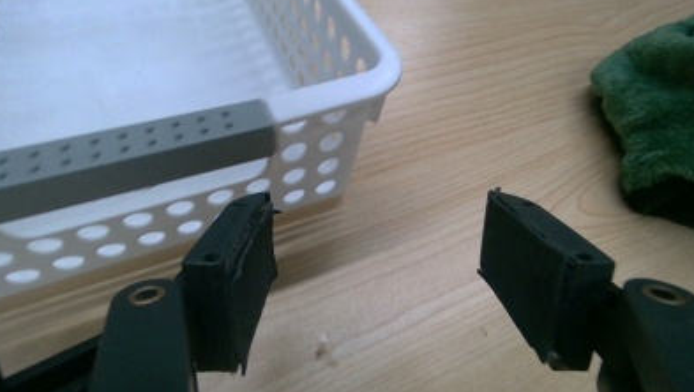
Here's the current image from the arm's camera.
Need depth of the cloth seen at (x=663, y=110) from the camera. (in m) 0.187
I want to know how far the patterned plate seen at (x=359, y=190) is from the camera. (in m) No patterned plate in this image
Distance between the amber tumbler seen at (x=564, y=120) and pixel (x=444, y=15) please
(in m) No amber tumbler visible
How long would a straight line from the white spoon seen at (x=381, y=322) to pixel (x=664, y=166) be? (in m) Not in this picture
